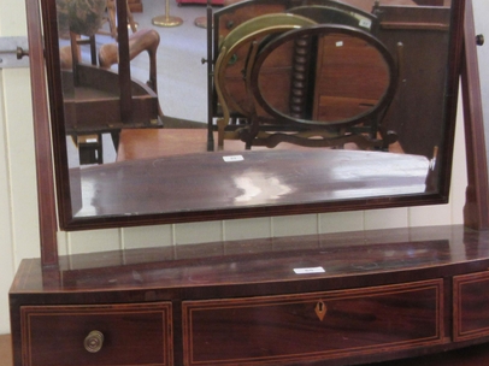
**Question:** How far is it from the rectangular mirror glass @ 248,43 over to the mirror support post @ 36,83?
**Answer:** 0.238 m

